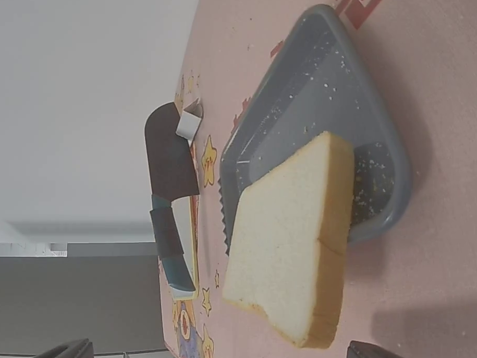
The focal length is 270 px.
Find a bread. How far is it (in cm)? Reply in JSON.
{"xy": [293, 218], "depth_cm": 11.0}
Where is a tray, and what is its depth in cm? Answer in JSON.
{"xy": [317, 87], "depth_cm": 12.4}
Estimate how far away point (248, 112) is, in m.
0.177
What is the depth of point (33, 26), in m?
0.367
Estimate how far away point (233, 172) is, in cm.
22.8
